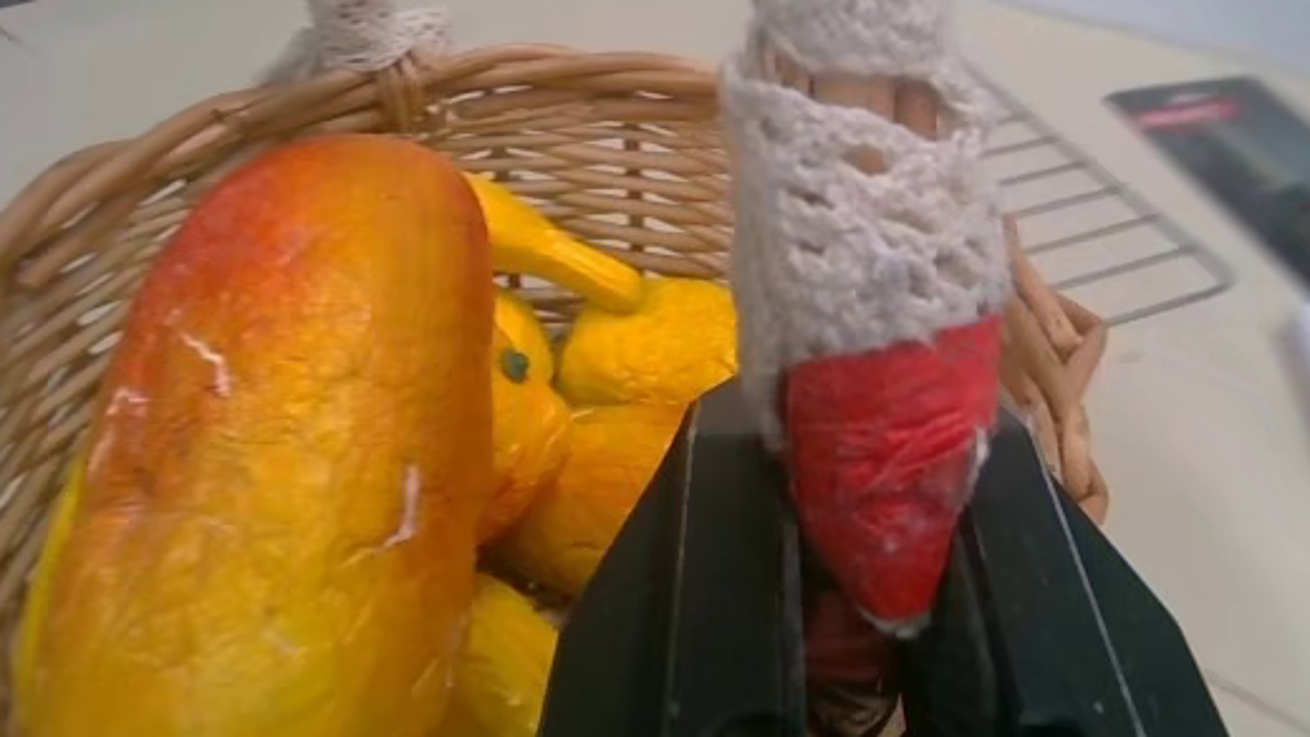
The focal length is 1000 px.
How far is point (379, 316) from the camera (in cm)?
13.0
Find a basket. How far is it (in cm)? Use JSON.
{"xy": [604, 140], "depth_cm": 26.6}
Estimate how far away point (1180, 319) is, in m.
0.370
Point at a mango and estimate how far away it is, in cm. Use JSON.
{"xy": [246, 624], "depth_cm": 11.2}
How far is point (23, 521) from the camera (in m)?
0.178
